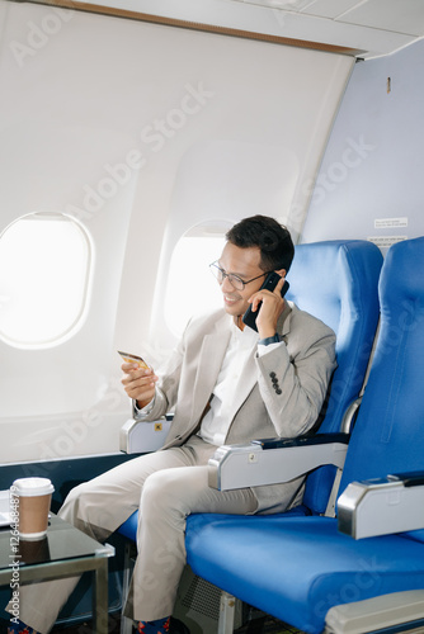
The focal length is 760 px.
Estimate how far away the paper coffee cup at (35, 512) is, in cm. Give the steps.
Endpoints: (32, 477), (32, 539)
True size ≈ 17.2 cm
Size in the image = 539 - 477 = 62 px
Distance from the camera = focal length · true size / size in the image = 760 · 17.2 / 62 = 210.8 cm
